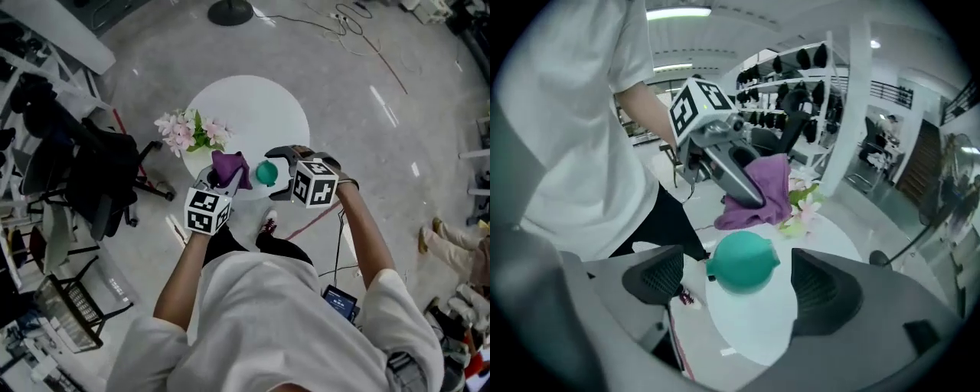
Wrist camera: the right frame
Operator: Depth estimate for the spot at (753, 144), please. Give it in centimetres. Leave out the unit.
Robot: 132.0
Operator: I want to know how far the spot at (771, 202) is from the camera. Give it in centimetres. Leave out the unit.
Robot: 14.0
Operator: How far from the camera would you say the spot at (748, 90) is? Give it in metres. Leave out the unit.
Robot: 1.923
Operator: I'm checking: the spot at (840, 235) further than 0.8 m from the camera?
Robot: no
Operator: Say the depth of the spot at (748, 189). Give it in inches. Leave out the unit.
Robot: 5.2
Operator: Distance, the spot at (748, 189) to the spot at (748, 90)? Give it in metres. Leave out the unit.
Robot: 2.750
